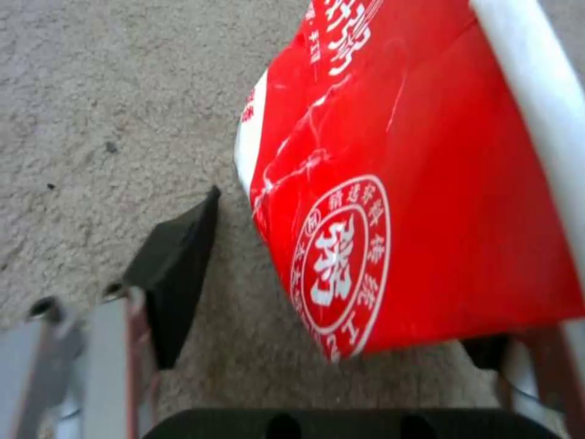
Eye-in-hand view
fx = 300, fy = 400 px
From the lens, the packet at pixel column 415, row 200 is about 6.7 centimetres away.
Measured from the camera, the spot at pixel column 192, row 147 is 14.7 centimetres away.
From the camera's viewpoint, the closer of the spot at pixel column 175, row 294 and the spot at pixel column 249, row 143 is the spot at pixel column 175, row 294.
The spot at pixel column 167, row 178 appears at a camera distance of 13.9 centimetres.
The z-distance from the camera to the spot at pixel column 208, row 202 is 12.0 centimetres.
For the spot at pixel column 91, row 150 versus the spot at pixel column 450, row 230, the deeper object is the spot at pixel column 91, row 150.
